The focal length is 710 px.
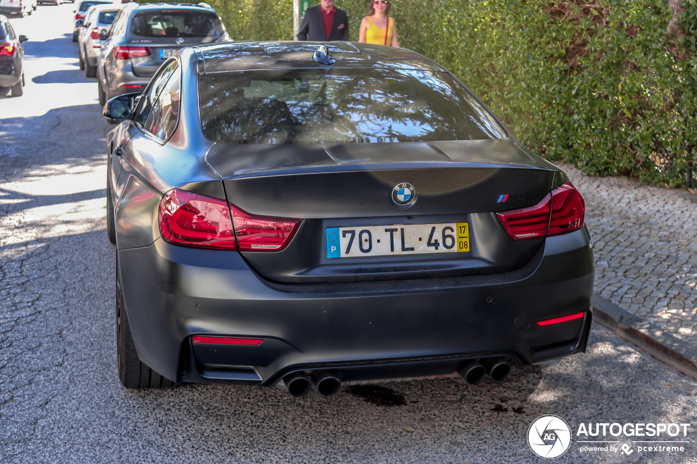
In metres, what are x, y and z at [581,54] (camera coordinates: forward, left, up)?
(7.86, -2.59, 1.97)

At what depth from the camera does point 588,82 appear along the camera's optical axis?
7340mm

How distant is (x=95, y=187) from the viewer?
773 cm

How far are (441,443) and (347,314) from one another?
822mm

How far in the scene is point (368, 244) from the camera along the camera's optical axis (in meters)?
2.72

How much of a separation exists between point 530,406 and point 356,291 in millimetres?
1260

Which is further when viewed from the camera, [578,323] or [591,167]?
[591,167]

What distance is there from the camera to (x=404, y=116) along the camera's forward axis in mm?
3373

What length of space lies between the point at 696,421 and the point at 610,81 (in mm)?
4651

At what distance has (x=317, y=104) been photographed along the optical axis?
132 inches

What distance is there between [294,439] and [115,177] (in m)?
2.15

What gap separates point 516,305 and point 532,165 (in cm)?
60

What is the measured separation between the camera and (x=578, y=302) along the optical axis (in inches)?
117

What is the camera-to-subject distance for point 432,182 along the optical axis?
2.73m

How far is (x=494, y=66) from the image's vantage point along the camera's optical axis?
31.0ft

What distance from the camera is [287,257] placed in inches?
105

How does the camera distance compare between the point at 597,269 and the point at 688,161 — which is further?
the point at 688,161

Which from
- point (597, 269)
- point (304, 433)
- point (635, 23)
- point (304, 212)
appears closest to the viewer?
point (304, 212)

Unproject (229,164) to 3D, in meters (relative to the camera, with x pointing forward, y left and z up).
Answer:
(2.77, 0.47, 0.26)

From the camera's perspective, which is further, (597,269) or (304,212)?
(597,269)

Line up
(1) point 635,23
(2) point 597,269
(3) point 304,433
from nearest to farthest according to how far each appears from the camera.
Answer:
1. (3) point 304,433
2. (2) point 597,269
3. (1) point 635,23

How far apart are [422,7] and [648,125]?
545cm

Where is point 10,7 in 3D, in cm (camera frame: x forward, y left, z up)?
(4434, 2119, 1411)
